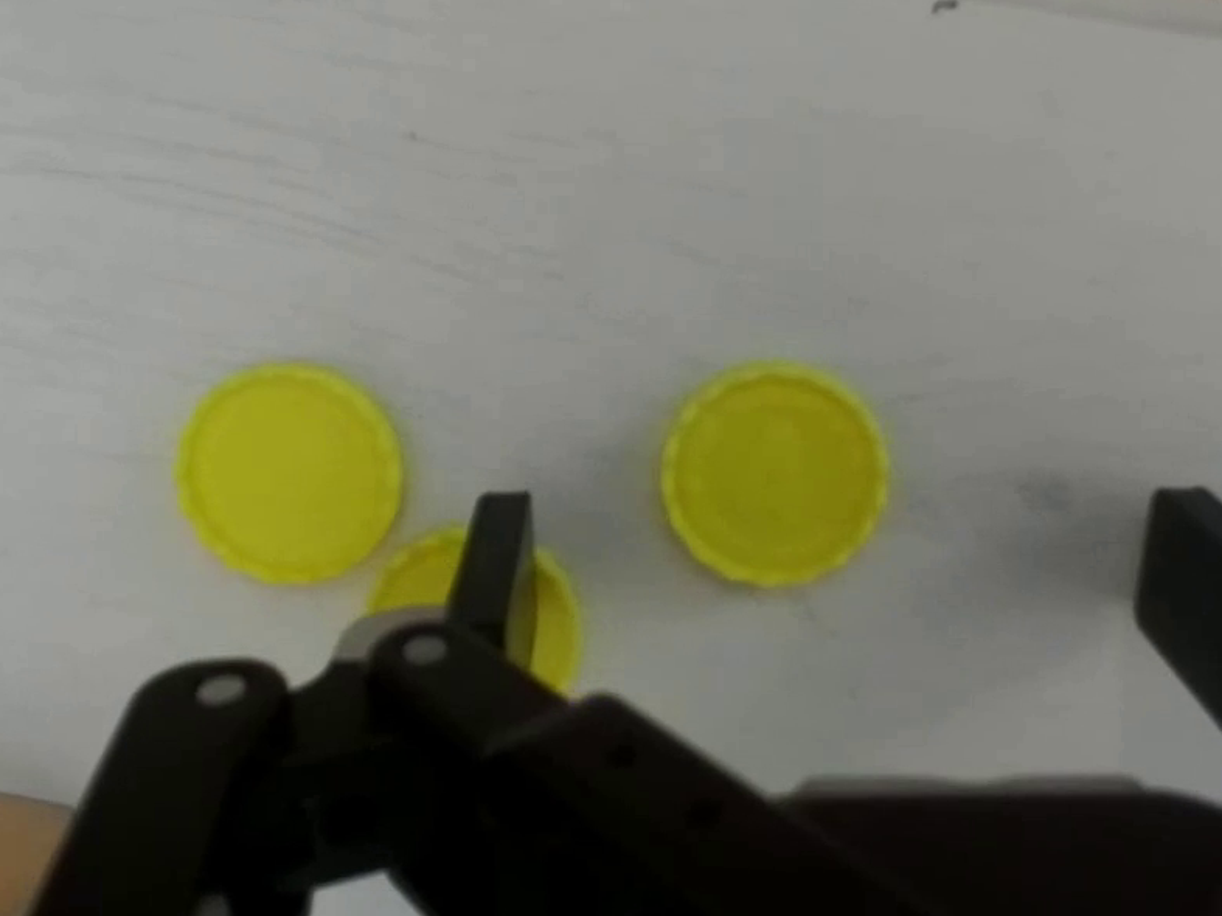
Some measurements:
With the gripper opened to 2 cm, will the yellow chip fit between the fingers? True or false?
false
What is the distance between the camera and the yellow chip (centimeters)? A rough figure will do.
16
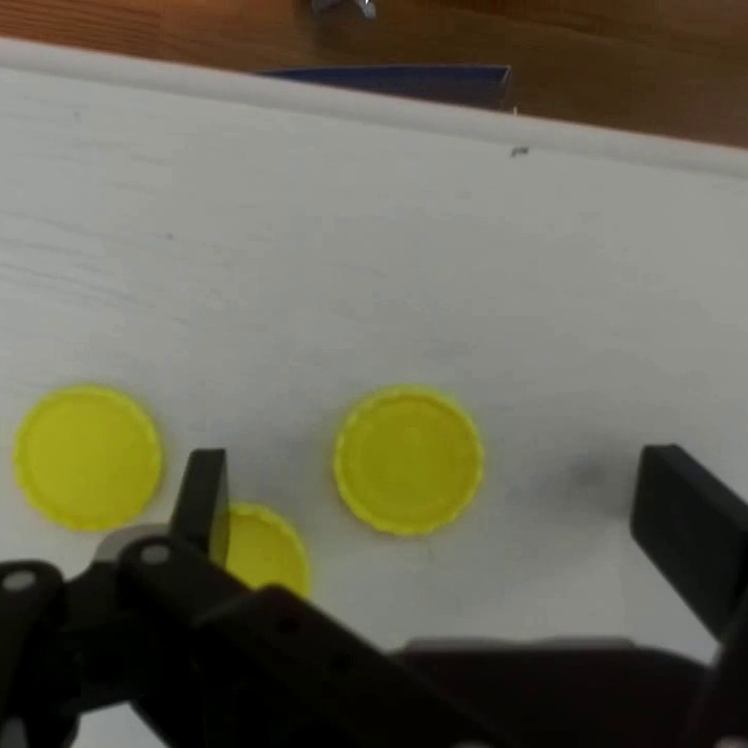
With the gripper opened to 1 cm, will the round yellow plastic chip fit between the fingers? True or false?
false
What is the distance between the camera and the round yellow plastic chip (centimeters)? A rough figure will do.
16
